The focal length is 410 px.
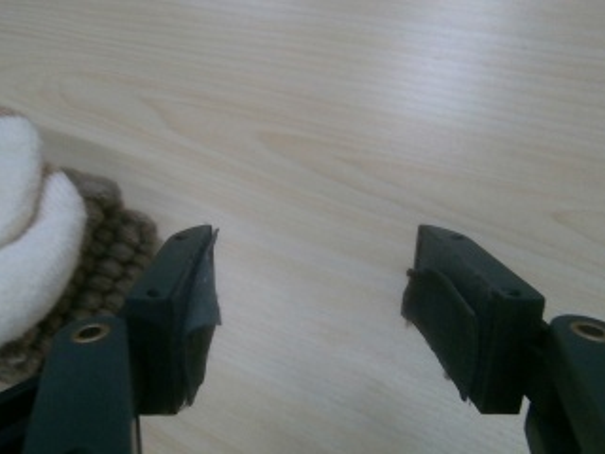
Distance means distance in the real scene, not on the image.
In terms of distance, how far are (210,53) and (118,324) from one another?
0.243 meters

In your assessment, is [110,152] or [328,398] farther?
[110,152]

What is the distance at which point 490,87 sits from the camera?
0.229 metres

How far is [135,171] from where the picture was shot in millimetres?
218

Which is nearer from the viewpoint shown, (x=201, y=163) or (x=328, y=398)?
(x=328, y=398)

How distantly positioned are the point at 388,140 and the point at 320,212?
0.056 m

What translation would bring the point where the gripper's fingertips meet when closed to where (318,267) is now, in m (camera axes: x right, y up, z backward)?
(0.005, -0.011, -0.066)

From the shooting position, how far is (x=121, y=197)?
20.5 centimetres

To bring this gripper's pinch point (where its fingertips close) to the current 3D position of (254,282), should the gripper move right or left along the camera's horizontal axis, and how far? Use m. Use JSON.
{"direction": "left", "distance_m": 0.023}

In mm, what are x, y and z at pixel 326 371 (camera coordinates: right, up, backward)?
(9, -54, -155)

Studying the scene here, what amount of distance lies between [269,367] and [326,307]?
0.033 meters

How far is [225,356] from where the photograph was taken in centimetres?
16.0

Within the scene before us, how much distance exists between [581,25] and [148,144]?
25.9 centimetres

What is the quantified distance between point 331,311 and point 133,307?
10.8 cm

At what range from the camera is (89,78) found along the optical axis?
0.267 m

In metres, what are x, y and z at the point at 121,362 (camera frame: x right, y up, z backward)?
(-0.027, -0.020, -0.059)

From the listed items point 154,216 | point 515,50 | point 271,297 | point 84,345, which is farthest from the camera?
point 515,50

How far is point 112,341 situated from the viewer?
63mm

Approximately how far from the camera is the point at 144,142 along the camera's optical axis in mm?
229

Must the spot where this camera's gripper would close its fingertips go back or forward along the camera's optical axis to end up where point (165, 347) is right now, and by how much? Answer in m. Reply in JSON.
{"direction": "back", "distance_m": 0.043}

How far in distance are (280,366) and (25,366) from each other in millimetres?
105

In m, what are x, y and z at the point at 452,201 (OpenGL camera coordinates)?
(0.068, 0.012, -0.191)

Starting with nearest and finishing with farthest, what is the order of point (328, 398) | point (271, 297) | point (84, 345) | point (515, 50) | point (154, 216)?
point (84, 345)
point (328, 398)
point (271, 297)
point (154, 216)
point (515, 50)

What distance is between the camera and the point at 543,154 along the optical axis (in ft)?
0.660

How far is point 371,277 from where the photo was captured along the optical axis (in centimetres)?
17.4

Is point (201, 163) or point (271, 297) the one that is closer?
point (271, 297)

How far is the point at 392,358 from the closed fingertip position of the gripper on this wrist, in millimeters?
68
